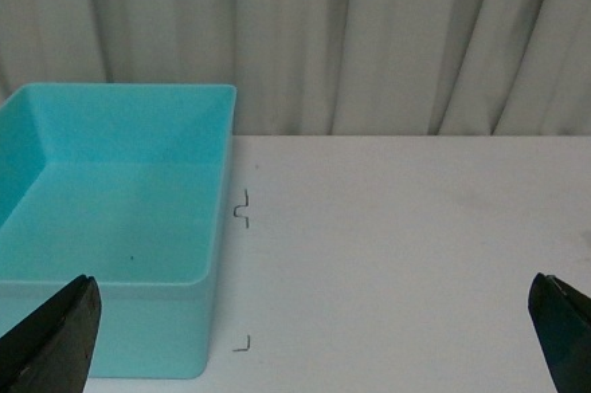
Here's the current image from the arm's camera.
Compared with the jaws, the bin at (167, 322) is off to the left.
The bin appears at a camera distance of 33.7 centimeters.
In the wrist camera image, pointing straight at the bin requires the gripper to move down.
